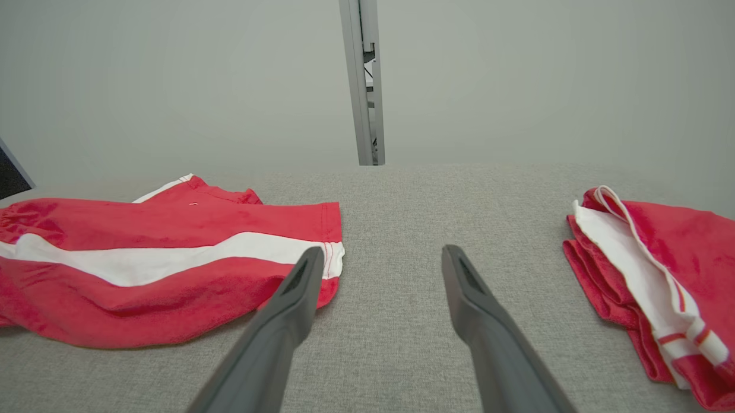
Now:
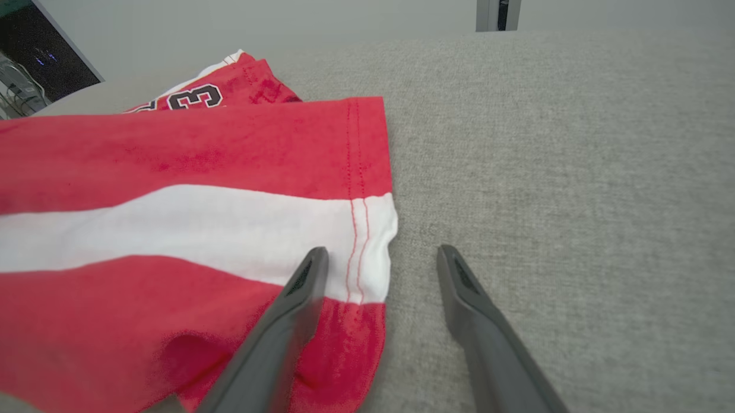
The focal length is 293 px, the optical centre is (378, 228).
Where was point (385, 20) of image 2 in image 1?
[294, 148]
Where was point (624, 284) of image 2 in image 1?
[355, 272]
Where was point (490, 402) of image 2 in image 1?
on the gripper
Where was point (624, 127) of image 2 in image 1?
[379, 217]
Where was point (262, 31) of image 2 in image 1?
[196, 150]
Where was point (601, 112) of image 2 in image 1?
[373, 211]
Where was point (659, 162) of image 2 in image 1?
[385, 230]
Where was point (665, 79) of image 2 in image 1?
[407, 195]
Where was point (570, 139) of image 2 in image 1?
[355, 223]
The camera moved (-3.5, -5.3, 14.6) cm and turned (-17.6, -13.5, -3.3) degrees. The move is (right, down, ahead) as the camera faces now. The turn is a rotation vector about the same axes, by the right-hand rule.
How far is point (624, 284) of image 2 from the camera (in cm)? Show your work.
Same point in image 1: (355, 272)
Lens distortion: small
Corrected for the turn = (355, 272) rotated by (17.6, 13.5, 3.3) degrees = (425, 182)
Shift in x = 425 - 624 = -199 px
Pixels from centre = 425 - 378 = 47 px
Depth = (focal length · move right - pixels from centre · move ahead) / shift = (293 · (-3.5) - 47 · 14.6) / (-199) = (-1025.5 - 686.2) / (-199) = -1711.7 / (-199) = 8.6 cm
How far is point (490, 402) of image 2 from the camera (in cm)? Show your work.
Same point in image 1: it moves with the camera, so can't triangulate
Depth ≈ 6.2 cm
